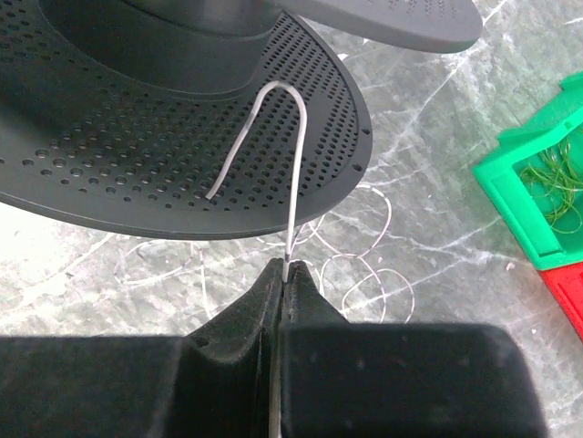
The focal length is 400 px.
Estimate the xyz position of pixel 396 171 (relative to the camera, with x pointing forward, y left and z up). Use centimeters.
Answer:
(35.6, -9.6, 4.3)

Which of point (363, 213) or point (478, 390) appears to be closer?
point (478, 390)

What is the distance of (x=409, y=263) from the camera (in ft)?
1.200

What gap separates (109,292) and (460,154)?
1.083ft

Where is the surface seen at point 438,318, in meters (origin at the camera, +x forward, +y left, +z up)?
(0.377, -0.142, -0.095)

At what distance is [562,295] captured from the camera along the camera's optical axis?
363mm

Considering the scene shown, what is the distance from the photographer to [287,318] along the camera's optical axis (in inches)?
3.49

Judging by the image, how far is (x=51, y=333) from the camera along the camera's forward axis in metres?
0.319

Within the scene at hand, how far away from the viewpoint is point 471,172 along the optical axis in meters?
0.371

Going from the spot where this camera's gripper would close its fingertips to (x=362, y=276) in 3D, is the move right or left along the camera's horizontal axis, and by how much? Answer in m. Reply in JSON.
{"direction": "right", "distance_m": 0.065}

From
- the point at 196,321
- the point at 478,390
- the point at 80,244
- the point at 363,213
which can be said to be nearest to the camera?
the point at 478,390

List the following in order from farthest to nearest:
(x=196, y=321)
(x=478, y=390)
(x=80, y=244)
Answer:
(x=196, y=321)
(x=80, y=244)
(x=478, y=390)

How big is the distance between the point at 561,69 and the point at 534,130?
0.117 m

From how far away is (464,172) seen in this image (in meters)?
0.370

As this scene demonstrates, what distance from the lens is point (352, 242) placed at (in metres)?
0.353

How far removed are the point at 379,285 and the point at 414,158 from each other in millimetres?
121

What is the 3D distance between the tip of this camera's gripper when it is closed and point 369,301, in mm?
231

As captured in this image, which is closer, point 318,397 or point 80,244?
point 318,397

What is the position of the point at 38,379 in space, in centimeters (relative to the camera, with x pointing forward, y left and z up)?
(3.2, 2.0, -1.3)

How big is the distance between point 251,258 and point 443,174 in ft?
0.634

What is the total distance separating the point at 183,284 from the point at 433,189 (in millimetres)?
238

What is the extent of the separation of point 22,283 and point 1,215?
0.053 m

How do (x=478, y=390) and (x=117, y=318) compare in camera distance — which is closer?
(x=478, y=390)

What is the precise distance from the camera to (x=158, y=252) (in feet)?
1.053

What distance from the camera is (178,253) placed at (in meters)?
0.324

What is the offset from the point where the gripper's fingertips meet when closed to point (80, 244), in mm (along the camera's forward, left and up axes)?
(160, 162, -1)

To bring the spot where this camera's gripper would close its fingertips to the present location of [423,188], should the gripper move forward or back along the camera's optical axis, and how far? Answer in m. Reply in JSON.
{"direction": "forward", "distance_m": 0.213}
